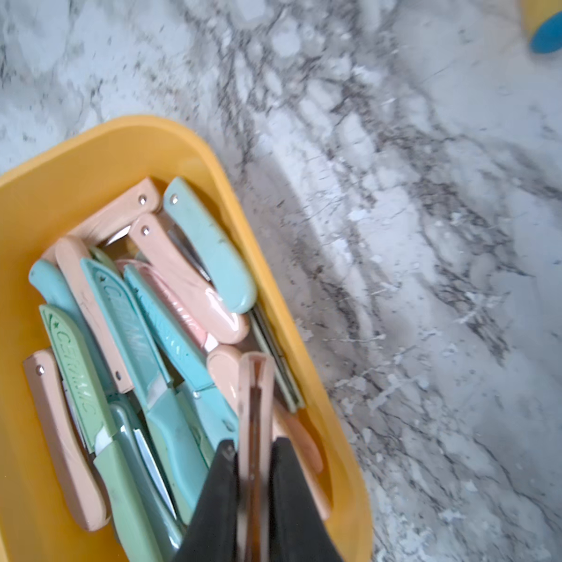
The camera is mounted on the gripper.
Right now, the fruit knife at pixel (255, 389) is 1.3 inches from the gripper tips.
